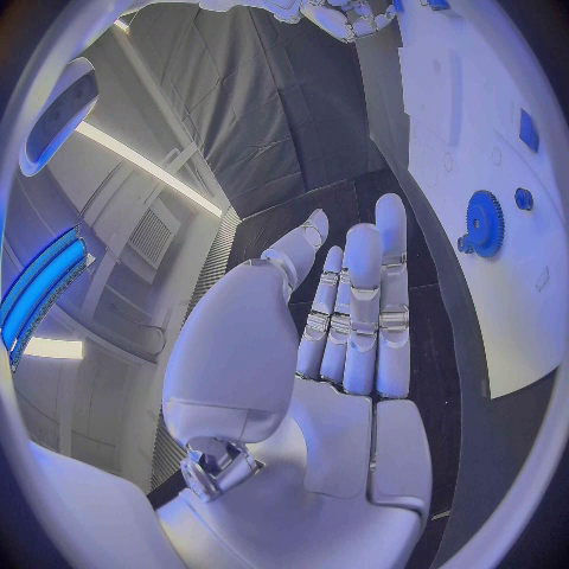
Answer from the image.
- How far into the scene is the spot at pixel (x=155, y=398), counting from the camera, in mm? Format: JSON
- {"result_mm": 1043}
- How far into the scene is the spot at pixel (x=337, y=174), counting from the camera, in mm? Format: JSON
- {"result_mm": 1101}
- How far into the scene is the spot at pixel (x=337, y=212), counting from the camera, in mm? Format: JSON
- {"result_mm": 969}
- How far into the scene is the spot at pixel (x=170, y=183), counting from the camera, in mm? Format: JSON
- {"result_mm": 1076}
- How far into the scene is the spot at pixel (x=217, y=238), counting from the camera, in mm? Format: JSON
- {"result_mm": 1526}
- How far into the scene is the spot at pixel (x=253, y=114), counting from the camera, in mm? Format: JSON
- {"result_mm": 813}
